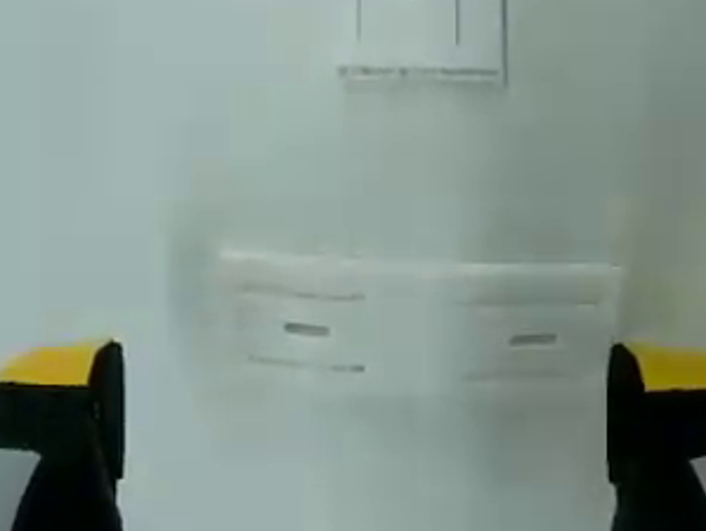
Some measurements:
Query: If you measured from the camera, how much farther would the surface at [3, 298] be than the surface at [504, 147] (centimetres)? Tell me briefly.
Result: It's 5.0 centimetres farther away.
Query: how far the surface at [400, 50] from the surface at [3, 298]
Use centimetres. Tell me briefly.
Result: Roughly 17.6 centimetres.
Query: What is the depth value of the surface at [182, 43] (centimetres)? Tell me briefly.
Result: About 11.9 centimetres from the camera.
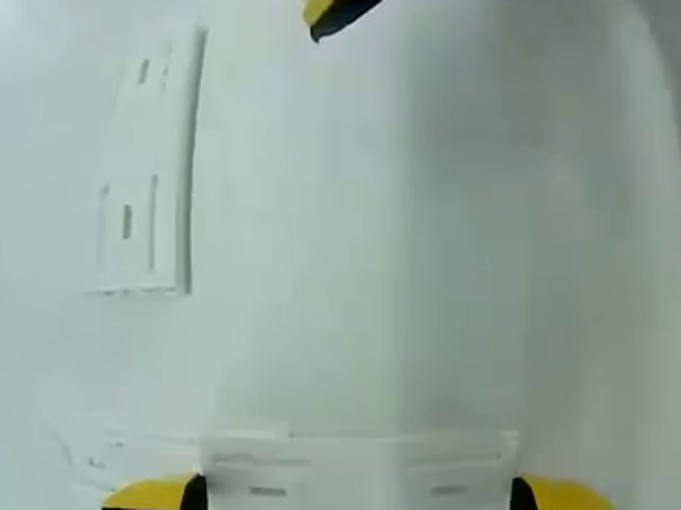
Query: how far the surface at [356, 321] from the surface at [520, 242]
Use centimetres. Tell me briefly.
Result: Roughly 5.8 centimetres.
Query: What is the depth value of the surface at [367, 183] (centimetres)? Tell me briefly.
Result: About 12.3 centimetres from the camera.
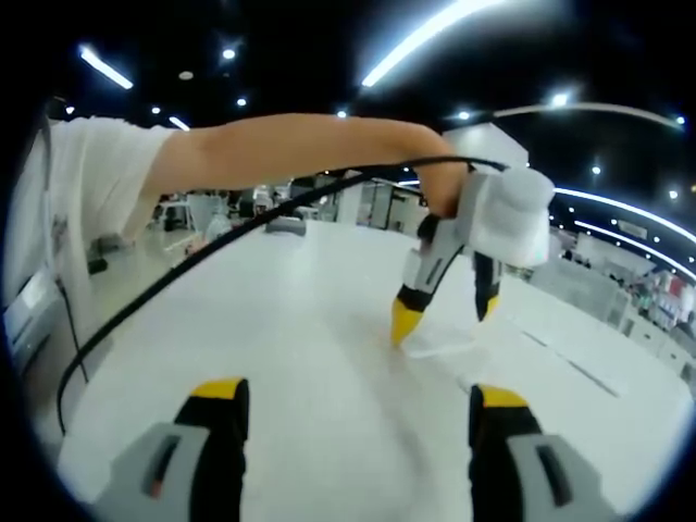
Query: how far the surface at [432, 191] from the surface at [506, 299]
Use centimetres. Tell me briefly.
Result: Roughly 46.8 centimetres.
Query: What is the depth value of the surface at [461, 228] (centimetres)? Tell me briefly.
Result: About 16.2 centimetres from the camera.
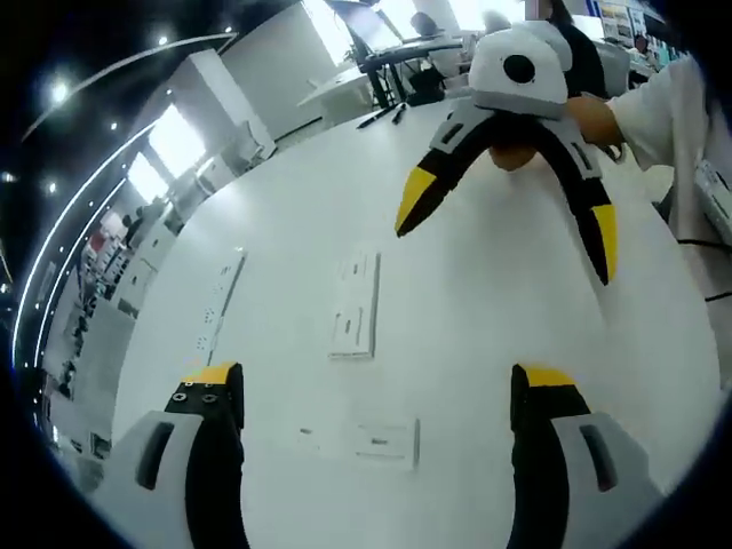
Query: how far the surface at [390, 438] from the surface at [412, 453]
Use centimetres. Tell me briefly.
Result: Roughly 1.9 centimetres.
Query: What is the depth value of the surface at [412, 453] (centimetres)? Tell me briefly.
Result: About 12.6 centimetres from the camera.
